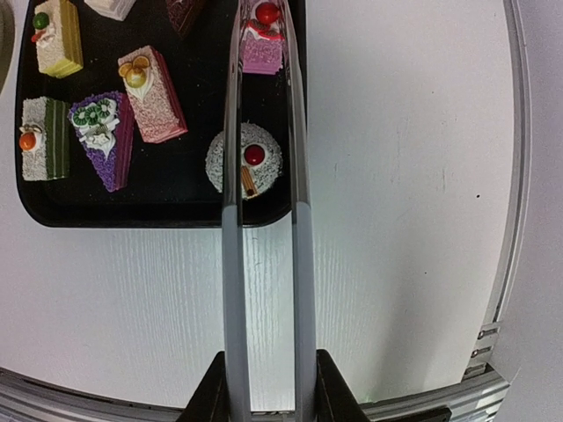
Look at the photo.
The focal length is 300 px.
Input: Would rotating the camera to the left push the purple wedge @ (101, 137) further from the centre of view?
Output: no
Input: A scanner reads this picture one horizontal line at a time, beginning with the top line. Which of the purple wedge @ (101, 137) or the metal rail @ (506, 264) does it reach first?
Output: the purple wedge
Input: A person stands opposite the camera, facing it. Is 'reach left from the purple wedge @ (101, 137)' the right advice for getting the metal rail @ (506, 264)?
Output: yes
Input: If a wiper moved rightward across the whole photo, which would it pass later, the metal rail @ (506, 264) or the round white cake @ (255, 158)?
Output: the metal rail
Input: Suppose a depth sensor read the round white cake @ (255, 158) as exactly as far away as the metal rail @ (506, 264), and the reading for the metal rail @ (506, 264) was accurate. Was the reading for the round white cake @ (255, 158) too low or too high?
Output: too high
